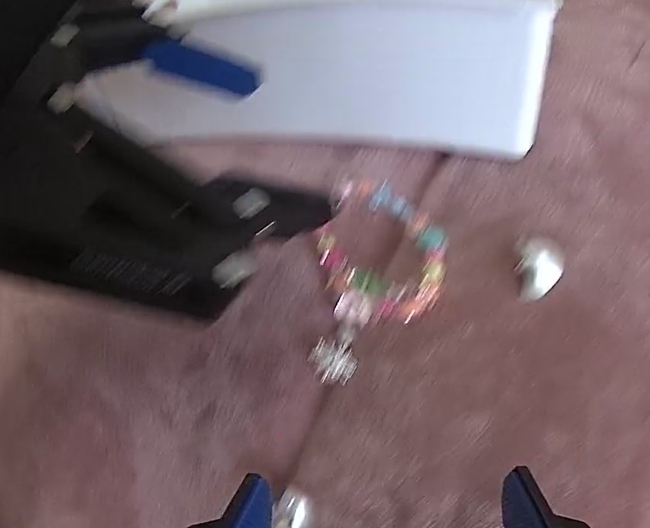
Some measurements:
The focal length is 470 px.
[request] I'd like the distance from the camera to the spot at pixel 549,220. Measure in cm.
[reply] ~20.0 cm
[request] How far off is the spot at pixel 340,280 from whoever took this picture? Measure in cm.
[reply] ~20.6 cm
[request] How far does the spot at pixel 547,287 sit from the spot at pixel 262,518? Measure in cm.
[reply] ~14.1 cm
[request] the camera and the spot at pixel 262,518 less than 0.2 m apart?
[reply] yes
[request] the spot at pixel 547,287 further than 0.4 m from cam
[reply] no
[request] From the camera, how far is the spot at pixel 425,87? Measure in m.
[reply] ~0.217 m
